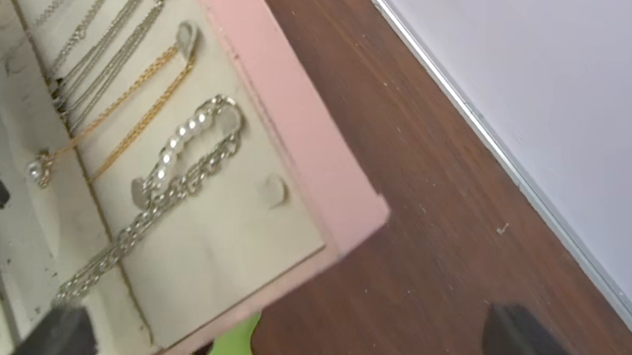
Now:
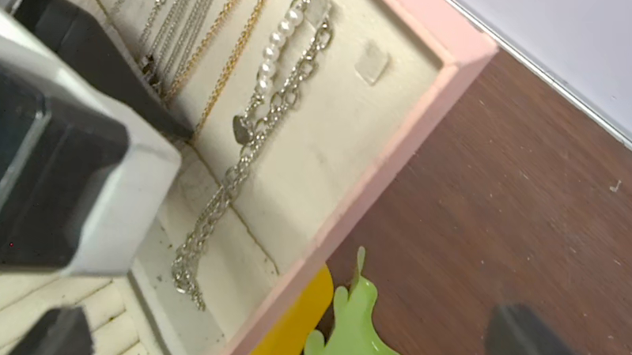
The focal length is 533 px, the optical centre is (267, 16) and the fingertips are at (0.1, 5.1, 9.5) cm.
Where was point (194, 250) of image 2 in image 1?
[77, 290]
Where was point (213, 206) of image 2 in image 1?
[102, 258]
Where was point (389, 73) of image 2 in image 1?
[284, 206]
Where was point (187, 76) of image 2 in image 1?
[94, 124]
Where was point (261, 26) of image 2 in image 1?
[173, 106]
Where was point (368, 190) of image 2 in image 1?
[247, 303]
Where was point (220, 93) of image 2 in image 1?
[125, 149]
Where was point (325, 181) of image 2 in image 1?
[210, 277]
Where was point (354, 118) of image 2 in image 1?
[246, 231]
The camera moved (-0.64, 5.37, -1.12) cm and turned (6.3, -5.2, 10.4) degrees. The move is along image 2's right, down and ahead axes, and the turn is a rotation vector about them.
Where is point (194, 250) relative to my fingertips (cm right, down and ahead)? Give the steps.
Match in image 1: (77, 290)
Lens distortion: small
Without the rotation = (77, 290) rotated by (-6.3, 5.2, -10.4) degrees = (178, 388)
Disparity in y = 388 − 250 = 138 px
Pixels from centre = 388 − 16 = 372 px
Depth = (focal length × move down − pixels from centre × move ahead) ÷ disparity = (533 × 5.37 − 372 × (-1.12)) ÷ 138 = (2862.21 − (-416.64)) ÷ 138 = 3278.85 ÷ 138 = 23.8 cm
Right of the camera ≈ -3.3 cm
Down from the camera ≈ 9.8 cm
From the fingertips = (right, down, depth) − fingertips = (-3.3, 9.8, 23.8) − (0.1, 5.1, 9.5) = (-3.4, 4.7, 14.3) cm
Between the fingers? no
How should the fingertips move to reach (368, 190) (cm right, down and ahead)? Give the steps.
Match in image 1: (247, 303)
Lens distortion: small
Without the rotation = (247, 303) rotated by (-6.3, 5.2, -10.4) degrees = (357, 380)
Disparity in y = 380 − 190 = 190 px
Pixels from centre = 380 − 16 = 364 px
Depth = (focal length × move down − pixels from centre × move ahead) ÷ disparity = (533 × 5.37 − 364 × (-1.12)) ÷ 190 = (2862.21 − (-407.68)) ÷ 190 = 3269.89 ÷ 190 = 17.2 cm
Right of the camera ≈ 3.2 cm
Down from the camera ≈ 5.2 cm
From the fingertips = (right, down, depth) − fingertips = (3.2, 5.2, 17.2) − (0.1, 5.1, 9.5) = (3.1, 0.1, 7.7) cm
Between the fingers? no
